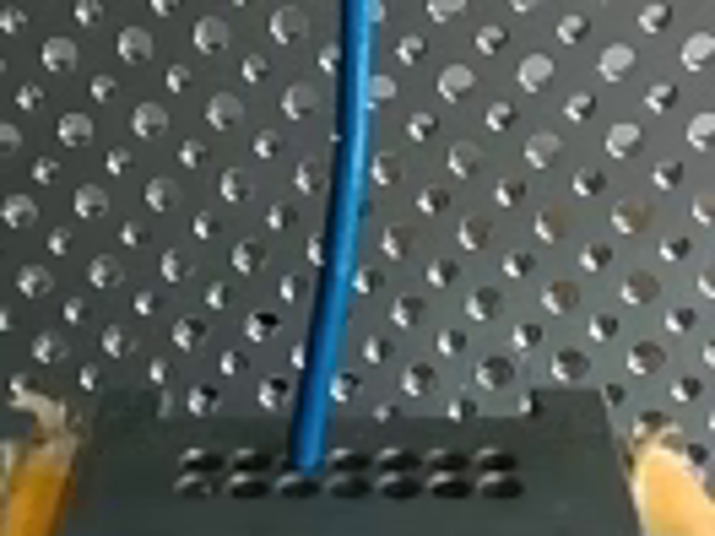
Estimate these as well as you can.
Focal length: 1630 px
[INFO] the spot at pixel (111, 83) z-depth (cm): 42.2
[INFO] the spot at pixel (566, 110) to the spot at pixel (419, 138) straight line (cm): 3.7
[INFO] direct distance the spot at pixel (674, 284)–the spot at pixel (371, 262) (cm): 7.9
